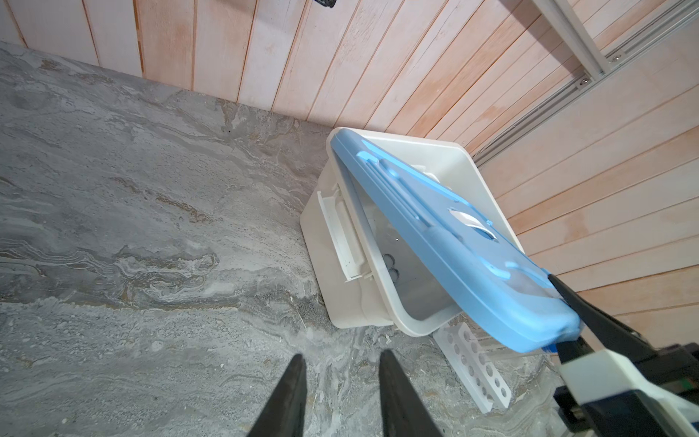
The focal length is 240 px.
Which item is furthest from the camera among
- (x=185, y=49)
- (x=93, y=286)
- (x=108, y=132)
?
(x=185, y=49)

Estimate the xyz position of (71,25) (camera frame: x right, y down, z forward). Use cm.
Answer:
(-34.6, -24.0, 31.3)

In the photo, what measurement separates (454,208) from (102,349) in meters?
0.401

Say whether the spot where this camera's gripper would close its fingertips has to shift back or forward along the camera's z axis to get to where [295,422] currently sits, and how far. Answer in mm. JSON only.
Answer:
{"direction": "back", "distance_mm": 22}

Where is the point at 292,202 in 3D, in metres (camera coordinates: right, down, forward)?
(-0.088, -0.037, 0.429)

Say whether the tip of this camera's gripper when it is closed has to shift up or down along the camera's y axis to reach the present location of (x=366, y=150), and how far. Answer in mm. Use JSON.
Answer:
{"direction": "up", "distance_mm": 125}

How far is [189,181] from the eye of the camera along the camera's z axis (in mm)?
355

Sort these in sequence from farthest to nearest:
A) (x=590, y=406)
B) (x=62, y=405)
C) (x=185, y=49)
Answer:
(x=185, y=49), (x=62, y=405), (x=590, y=406)

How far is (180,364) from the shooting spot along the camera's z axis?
0.267 meters

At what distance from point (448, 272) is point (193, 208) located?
1.096ft

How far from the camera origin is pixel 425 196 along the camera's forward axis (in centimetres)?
24.9

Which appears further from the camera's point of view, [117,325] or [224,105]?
[224,105]

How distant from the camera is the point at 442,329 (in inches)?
18.28

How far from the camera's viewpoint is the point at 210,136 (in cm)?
40.2

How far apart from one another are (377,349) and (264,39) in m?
0.496

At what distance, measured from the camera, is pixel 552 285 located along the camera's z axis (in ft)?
0.807

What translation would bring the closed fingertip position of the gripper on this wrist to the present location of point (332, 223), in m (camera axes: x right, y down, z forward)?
(-0.010, -0.053, 0.162)

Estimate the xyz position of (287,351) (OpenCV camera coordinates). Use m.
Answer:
(-0.073, 0.157, 0.326)

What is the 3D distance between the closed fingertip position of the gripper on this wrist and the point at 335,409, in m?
0.293

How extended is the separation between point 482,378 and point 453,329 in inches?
3.35

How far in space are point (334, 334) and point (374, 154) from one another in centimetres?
25.1

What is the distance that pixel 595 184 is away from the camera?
2.055 ft

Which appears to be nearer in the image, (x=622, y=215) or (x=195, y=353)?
(x=195, y=353)

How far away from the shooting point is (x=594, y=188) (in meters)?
0.628

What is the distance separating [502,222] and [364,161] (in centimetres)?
31.5

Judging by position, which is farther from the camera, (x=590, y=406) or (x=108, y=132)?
(x=108, y=132)

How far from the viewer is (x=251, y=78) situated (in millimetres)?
432
